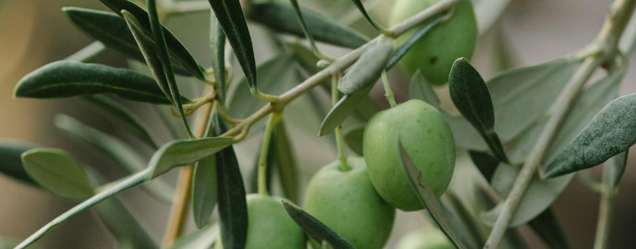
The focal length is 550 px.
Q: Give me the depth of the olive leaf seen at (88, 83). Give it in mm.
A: Roughly 122 millimetres
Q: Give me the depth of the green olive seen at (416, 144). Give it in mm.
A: Roughly 112 millimetres
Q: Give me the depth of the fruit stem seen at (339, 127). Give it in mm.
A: Roughly 132 millimetres
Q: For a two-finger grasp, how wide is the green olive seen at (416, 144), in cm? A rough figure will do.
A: Roughly 2 centimetres
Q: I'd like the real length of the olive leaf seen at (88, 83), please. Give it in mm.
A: Roughly 38 millimetres
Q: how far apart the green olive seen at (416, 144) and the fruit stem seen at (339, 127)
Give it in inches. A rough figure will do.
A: Roughly 1 inch
